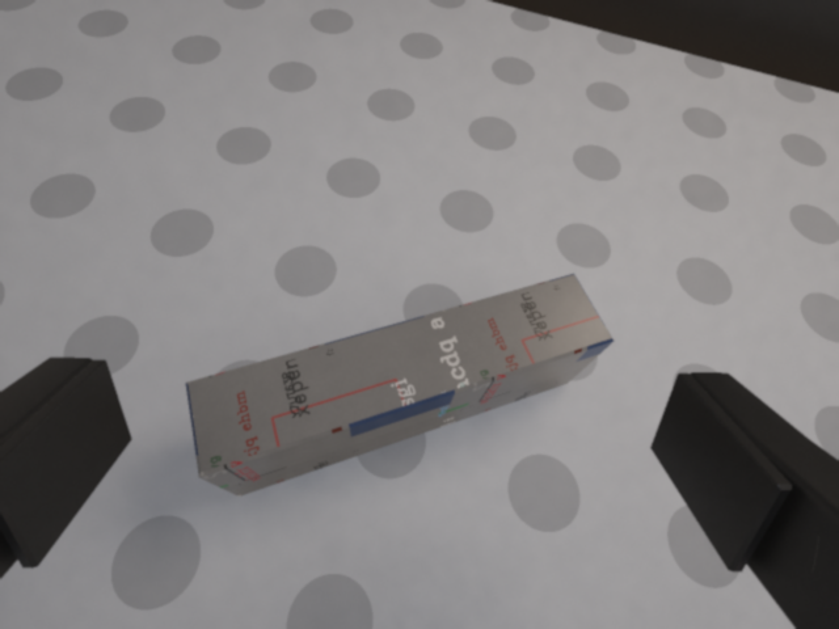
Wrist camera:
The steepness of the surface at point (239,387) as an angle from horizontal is 0 deg.
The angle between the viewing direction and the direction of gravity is 28 deg.
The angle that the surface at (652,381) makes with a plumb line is 90 deg.
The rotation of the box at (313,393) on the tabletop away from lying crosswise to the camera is 20 deg.
